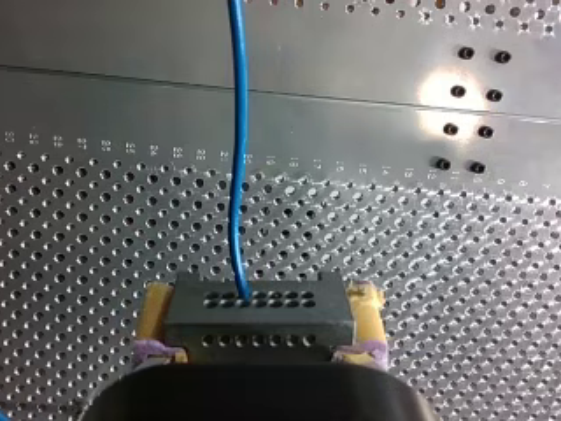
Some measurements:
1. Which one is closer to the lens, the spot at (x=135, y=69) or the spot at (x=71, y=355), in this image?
The spot at (x=135, y=69).
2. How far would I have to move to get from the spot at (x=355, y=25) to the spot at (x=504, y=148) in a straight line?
16.4 cm.
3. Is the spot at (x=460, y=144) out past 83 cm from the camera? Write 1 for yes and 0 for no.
0
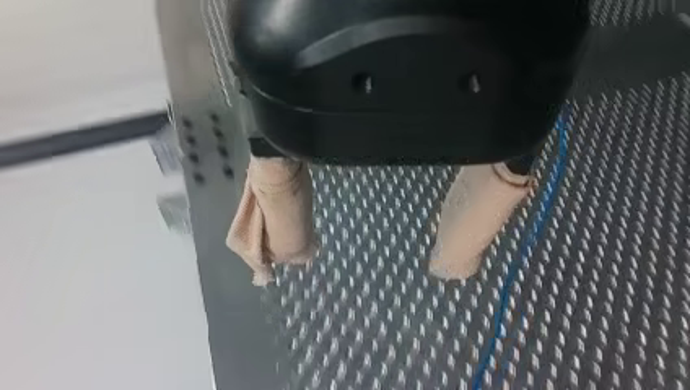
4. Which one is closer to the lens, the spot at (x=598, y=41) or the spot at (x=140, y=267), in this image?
The spot at (x=140, y=267).
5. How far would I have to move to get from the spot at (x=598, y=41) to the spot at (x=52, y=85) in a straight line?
72.2 cm.
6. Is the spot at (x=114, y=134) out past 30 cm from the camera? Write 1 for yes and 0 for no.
1
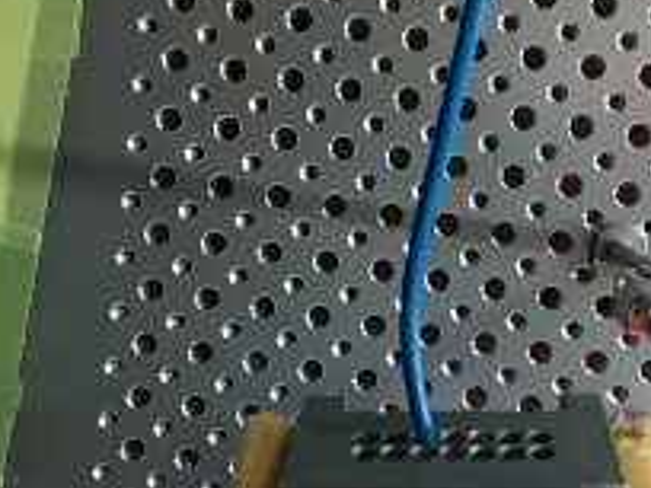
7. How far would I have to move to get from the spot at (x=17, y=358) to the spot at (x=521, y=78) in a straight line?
20.5 cm.
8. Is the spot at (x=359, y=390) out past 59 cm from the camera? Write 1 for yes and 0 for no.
0
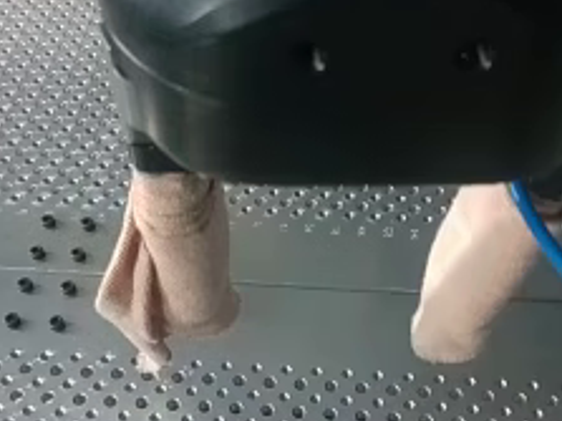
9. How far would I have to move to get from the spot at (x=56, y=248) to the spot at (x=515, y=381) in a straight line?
33.6 cm.
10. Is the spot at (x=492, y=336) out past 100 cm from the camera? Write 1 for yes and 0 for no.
0
